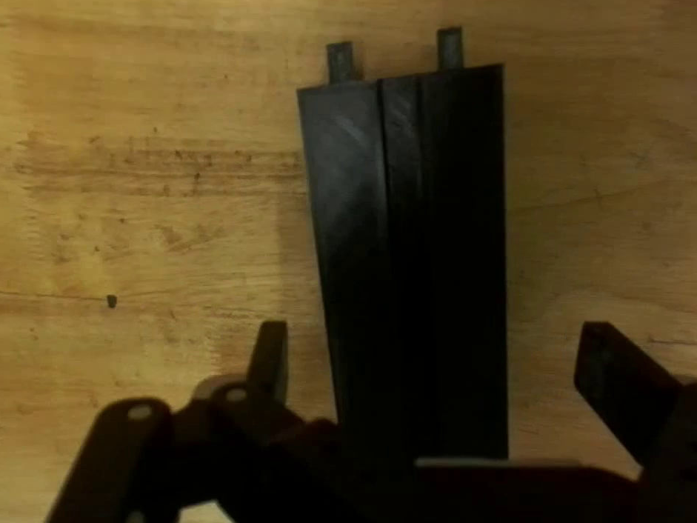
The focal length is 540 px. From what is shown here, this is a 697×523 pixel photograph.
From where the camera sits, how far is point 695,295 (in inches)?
8.94

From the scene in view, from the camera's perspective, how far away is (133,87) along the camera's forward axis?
0.216 meters

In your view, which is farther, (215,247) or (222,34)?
(215,247)

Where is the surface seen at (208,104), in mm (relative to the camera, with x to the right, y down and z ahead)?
(-56, -63, 216)

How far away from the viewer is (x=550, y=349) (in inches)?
9.39

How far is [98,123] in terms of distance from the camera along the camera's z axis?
22.1cm

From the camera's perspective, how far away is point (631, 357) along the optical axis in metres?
0.137

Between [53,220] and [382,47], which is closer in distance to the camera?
[382,47]

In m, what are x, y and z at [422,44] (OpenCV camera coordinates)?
(0.027, -0.081, 0.205)

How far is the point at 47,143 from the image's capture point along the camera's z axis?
8.86 inches

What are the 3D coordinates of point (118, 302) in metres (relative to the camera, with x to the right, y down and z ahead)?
(-0.105, 0.019, 0.245)

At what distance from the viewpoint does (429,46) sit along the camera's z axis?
0.205 meters

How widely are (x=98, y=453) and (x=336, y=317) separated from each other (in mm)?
105

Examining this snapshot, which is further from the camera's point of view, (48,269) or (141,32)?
(48,269)

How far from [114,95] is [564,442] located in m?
0.248

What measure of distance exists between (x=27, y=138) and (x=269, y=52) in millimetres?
109

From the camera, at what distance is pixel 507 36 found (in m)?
0.202

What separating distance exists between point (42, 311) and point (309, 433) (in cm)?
20.7

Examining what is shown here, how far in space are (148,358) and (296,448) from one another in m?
0.186

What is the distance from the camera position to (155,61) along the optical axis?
213 mm

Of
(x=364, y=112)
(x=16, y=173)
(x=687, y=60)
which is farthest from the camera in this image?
(x=16, y=173)

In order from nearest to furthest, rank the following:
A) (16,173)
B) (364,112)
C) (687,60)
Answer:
(364,112) < (687,60) < (16,173)

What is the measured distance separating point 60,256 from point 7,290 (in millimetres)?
34
